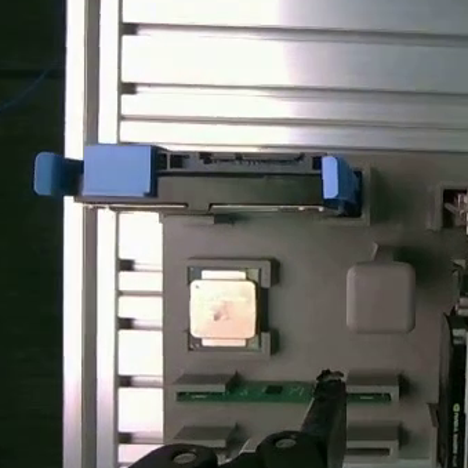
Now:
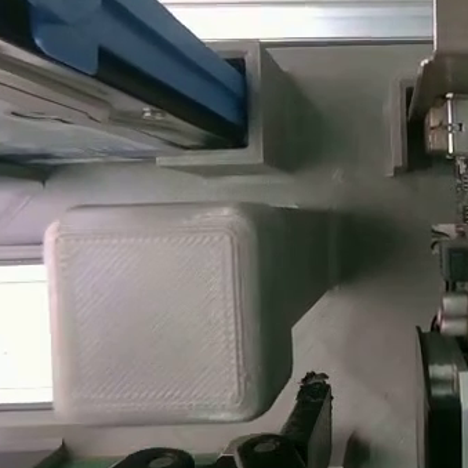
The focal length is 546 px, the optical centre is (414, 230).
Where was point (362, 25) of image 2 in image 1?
[415, 141]
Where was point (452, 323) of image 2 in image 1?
[463, 310]
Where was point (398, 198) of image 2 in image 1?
[432, 241]
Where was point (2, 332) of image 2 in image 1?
[214, 307]
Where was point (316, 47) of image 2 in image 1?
[389, 153]
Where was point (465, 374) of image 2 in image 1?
out of view
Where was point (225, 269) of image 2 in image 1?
[405, 287]
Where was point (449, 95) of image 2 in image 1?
out of view
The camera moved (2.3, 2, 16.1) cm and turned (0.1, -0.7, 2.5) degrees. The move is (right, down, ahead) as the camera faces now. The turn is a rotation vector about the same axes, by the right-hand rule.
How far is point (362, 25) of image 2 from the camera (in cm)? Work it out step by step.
Same point in image 1: (415, 141)
Lens distortion: small
With the camera's turn undone = (415, 141) rotated by (-0.1, 0.7, -2.5) degrees = (418, 142)
Disparity in y = 142 - 25 = 117 px
Pixels from centre = 142 - 230 = -88 px
Depth = (focal length * move down - pixels from centre * move ahead) / disparity = (546 * 2 - (-88) * 16.1) / 117 = (1092 - (-1416.8)) / 117 = 2508.8 / 117 = 21.4 cm
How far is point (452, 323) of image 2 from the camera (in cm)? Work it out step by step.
Same point in image 1: (463, 310)
Lens distortion: small
With the camera's turn undone = (463, 310) rotated by (-0.1, 0.7, -2.5) degrees = (473, 309)
Disparity in x = 473 - 452 = 21 px
Pixels from centre = 473 - 414 = 59 px
Depth = (focal length * move right - pixels from centre * move ahead) / disparity = (546 * 2.3 - 59 * 16.1) / 21 = (1255.8 - 949.9) / 21 = 305.9 / 21 = 14.6 cm
